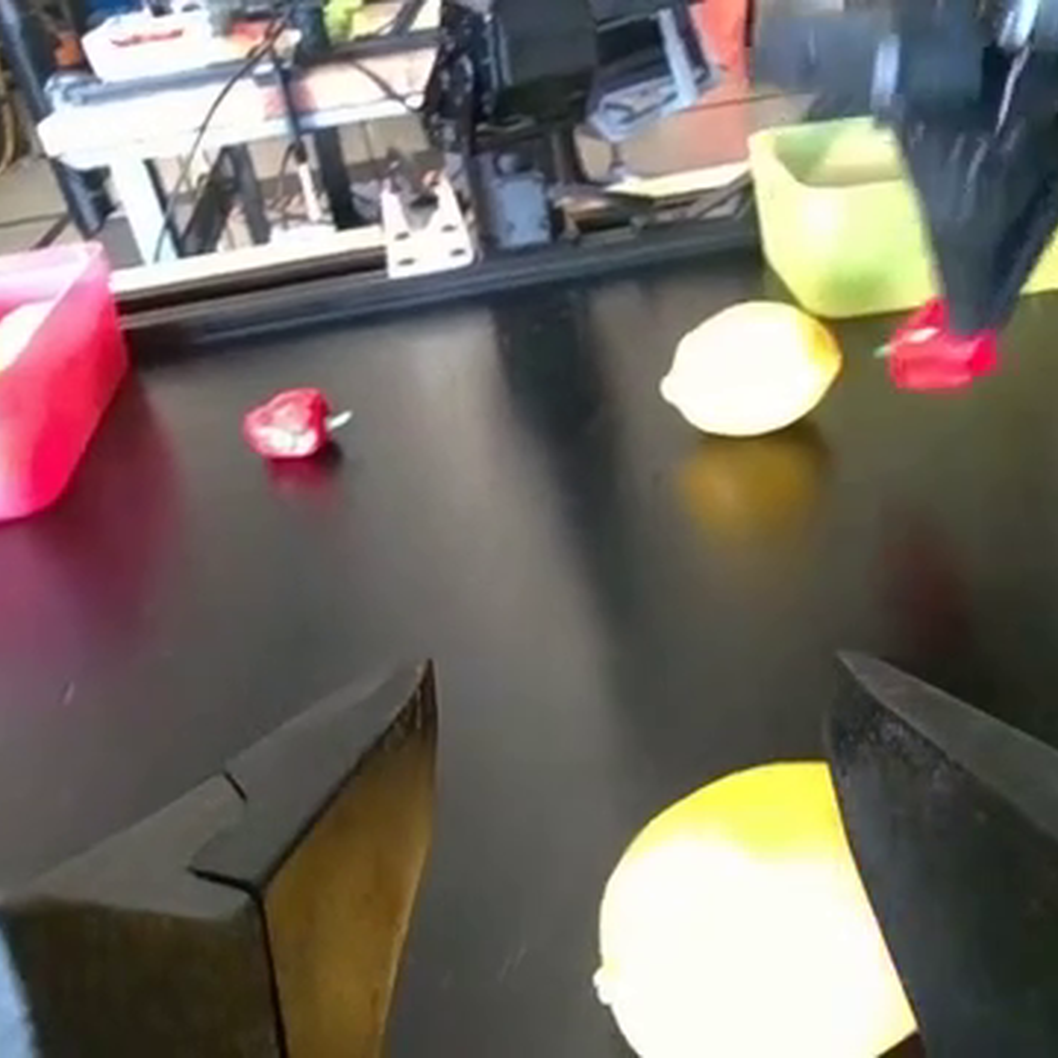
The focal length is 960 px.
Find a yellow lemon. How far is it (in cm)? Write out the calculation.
Position in the image: (750, 371)
Edges: (694, 426), (805, 316)
Size in the image = √((805 − 694)² + (426 − 316)²) = 156 px
True size ≈ 6.1 cm
Depth = focal length × true size / size in the image = 960 × 6.1 / 156 = 37.5 cm
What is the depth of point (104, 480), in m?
0.44
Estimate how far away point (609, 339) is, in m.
0.49
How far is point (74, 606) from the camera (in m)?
0.36
